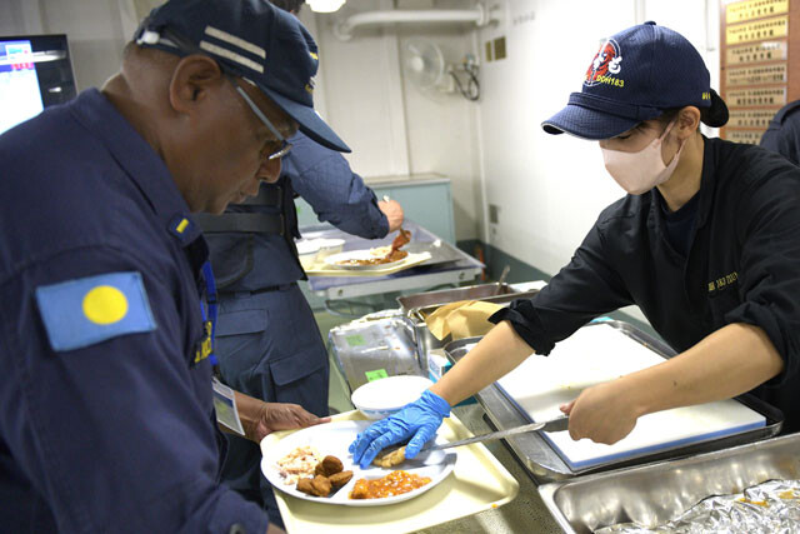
Say whether the white plate @ (339, 449) is located less than 0.6m from the camera that shot this. (Y/N)
N
In three-dimensional space, how far apart are the metal serving tray @ (556, 465) and the white plate @ (339, 449) in metres?
Around 0.32m
Tell me the distance from the viewpoint to the metal serving tray @ (556, 465). In metres, please.
Around 1.12m
